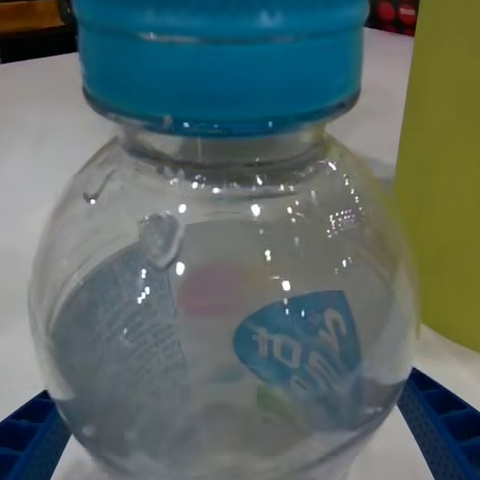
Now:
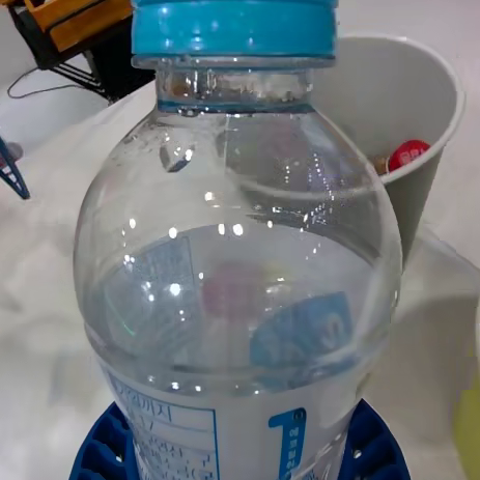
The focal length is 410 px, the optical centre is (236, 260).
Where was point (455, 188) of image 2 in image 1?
[357, 122]
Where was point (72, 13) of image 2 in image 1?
out of view
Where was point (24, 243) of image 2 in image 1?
out of view
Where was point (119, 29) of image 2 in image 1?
[36, 34]
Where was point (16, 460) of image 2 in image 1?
out of view
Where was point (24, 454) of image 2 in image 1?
out of view
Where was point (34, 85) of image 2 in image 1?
out of view
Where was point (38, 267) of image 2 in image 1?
out of view
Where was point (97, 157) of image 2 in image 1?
out of view
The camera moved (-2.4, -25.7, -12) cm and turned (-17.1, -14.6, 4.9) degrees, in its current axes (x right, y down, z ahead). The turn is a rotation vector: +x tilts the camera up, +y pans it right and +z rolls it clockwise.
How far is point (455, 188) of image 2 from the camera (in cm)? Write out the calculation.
Same point in image 1: (357, 122)
Lens distortion: small
With the camera's turn undone = (357, 122) rotated by (17.1, 14.6, -4.9) degrees = (497, -86)
Disparity in y = -86 - 188 = -274 px
Pixels from centre = -86 - 260 = -346 px
Depth = (focal length * move down - pixels from centre * move ahead) / disparity = (410 * (-25.7) - (-346) * (-12)) / (-274) = (-10537 - 4152) / (-274) = -14689 / (-274) = 53.6 cm
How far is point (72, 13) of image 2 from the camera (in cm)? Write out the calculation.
Same point in image 1: out of view, so can't triangulate
Depth: about 102.3 cm
